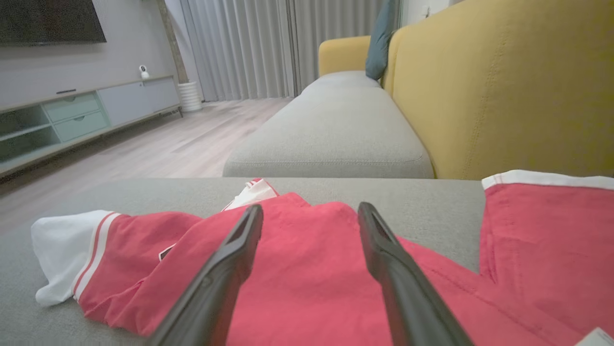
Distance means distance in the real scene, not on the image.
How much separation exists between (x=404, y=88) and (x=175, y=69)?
3.259 meters

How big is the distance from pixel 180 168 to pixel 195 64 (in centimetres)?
295.8

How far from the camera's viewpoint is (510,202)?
0.723 ft

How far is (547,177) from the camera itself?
0.216 meters

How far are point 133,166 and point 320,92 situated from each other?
1372 millimetres

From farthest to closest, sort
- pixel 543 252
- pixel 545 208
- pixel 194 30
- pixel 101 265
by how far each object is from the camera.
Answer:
pixel 194 30, pixel 101 265, pixel 545 208, pixel 543 252

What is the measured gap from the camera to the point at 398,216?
0.290 metres

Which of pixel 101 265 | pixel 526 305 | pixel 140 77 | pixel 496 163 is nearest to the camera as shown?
pixel 526 305

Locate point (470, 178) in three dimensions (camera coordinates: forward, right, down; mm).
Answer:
(483, 338, -30)

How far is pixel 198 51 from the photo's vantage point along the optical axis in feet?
11.604

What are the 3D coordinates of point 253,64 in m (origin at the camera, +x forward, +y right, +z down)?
(3.502, -0.796, -1.905)

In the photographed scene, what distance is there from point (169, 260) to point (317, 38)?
12.150ft

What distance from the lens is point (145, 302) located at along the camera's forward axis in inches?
7.30

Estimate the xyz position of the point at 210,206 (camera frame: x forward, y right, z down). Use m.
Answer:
(0.356, -0.146, 0.021)

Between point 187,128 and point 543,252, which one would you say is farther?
point 187,128

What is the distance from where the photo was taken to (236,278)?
8.0cm

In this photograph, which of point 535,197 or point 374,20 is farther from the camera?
point 374,20

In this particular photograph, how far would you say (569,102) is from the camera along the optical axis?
0.371 metres

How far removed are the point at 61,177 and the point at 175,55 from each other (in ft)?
7.318

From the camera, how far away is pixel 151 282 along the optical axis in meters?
0.193

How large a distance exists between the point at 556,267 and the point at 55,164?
2.795 m

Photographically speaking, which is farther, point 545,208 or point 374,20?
point 374,20

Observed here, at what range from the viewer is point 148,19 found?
2767 mm
